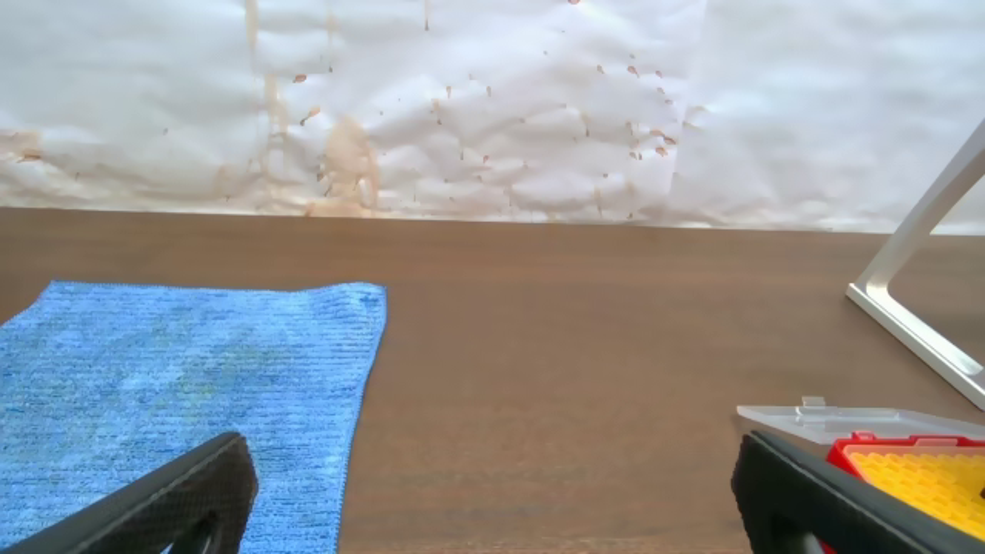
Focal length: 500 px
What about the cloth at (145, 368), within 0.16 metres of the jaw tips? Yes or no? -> no
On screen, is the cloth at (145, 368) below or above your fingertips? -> above
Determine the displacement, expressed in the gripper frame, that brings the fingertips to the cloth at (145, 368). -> 0.261 metres left, 0.147 metres down and 0.208 metres forward
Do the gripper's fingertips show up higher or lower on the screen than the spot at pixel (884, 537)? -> higher
